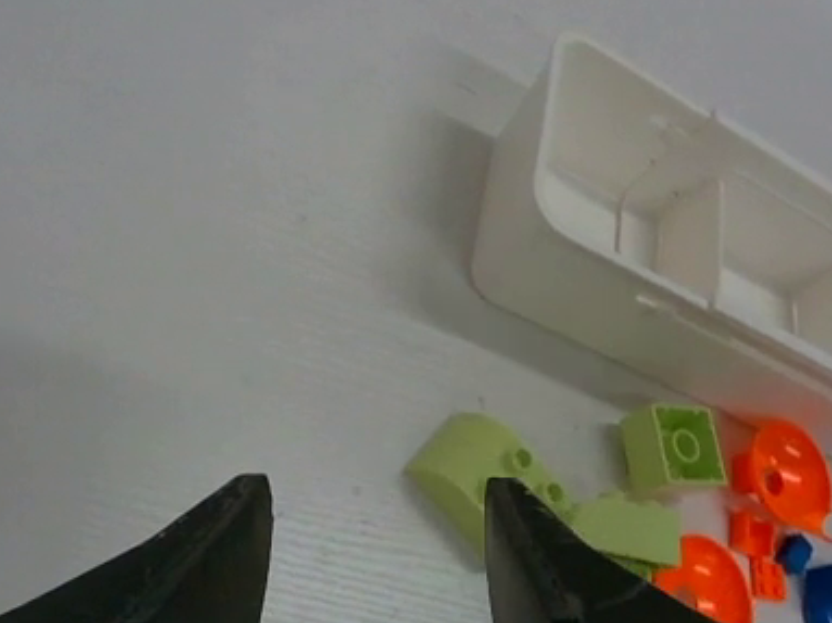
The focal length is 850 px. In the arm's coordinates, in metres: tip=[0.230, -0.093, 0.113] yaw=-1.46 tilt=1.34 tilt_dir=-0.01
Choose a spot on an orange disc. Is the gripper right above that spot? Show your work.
Orange disc: at (787, 465)
Where the gripper would land: (223, 610)
Error right in the picture ~ 0.233 m
Error up in the picture ~ 0.076 m
Picture right, in the arm's axes = (cos(yaw), sin(yaw)) = (cos(-1.46), sin(-1.46)) = (0.111, -0.994)
Picture up, in the arm's axes = (-sin(yaw), cos(yaw)) = (0.994, 0.111)
Move = error right * picture right + error up * picture up = 0.233 * (0.111, -0.994) + 0.076 * (0.994, 0.111) = (0.101, -0.223) m
Goal = tip + move = (0.230, -0.093) + (0.101, -0.223) = (0.331, -0.316) m
Distance to move = sqrt(0.101**2 + (-0.223)**2) = 0.245 m
Lined up (within 0.02 m)? 0.245 >= 0.02, so no
